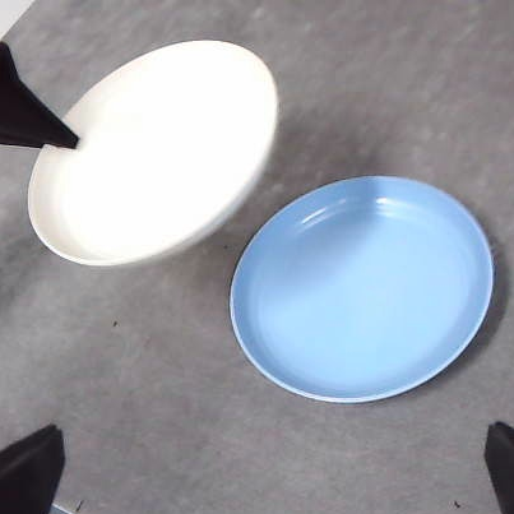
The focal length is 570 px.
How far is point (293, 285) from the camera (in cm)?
47.0
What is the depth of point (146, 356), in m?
0.49
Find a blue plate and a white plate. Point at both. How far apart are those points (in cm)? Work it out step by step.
Blue plate: pixel (361, 290), depth ≈ 45.2 cm
White plate: pixel (175, 128), depth ≈ 43.5 cm
Offset across the image ≈ 18.8 cm
Depth offset = 45.2 − 43.5 = 1.7 cm
Straight-line distance = √(offset across the image² + depth offset²) = √(18.8² + 1.7²) = 18.9 cm
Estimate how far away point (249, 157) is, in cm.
38.1
